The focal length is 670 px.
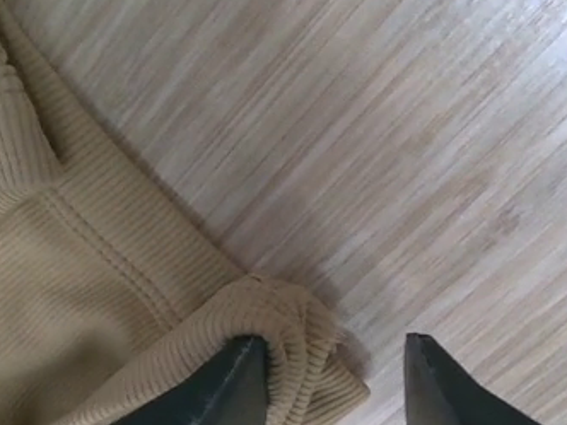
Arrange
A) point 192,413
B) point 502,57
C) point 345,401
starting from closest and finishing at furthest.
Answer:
point 192,413, point 502,57, point 345,401

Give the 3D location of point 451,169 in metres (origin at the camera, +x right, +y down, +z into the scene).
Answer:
(0.038, -0.010, 0.150)

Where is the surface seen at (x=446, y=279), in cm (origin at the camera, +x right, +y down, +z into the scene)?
(4.0, 1.6, 15.9)

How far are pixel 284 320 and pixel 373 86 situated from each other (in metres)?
0.054

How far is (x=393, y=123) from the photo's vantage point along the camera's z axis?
14.8cm

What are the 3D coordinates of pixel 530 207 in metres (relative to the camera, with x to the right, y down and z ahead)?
(0.057, -0.001, 0.150)

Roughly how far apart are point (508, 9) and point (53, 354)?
135mm

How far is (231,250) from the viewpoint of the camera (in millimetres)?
163

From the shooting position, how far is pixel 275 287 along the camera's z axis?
0.156m

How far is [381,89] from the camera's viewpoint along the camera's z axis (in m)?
0.146

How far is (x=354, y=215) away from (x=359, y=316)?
27mm

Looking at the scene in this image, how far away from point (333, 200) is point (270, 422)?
0.053 meters

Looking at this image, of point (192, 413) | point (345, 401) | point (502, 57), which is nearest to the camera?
point (192, 413)

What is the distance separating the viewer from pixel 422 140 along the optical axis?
14.8 centimetres

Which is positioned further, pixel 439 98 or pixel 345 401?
pixel 345 401

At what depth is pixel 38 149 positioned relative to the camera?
0.480ft

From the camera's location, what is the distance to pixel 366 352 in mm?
168

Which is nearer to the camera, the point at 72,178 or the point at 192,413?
the point at 192,413

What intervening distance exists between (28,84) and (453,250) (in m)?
0.102

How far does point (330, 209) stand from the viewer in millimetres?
156

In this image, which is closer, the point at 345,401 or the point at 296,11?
the point at 296,11

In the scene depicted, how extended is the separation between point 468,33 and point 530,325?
72mm

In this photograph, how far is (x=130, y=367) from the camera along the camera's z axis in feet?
0.513
